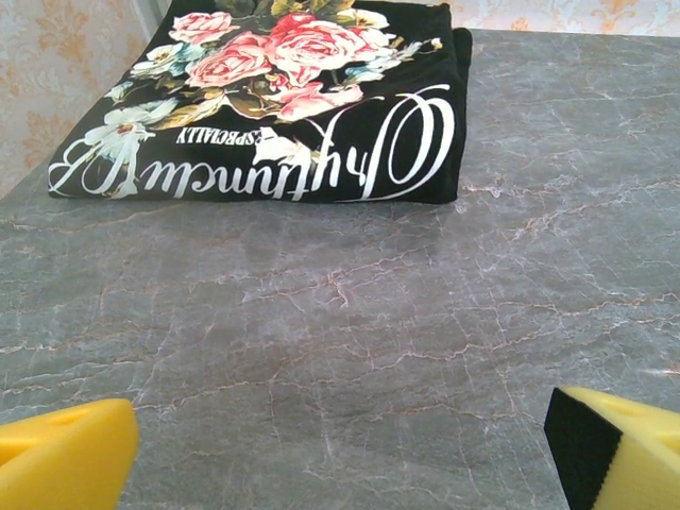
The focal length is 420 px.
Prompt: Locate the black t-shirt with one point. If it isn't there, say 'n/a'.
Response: <277, 112>

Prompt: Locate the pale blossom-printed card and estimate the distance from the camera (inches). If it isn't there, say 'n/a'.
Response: n/a

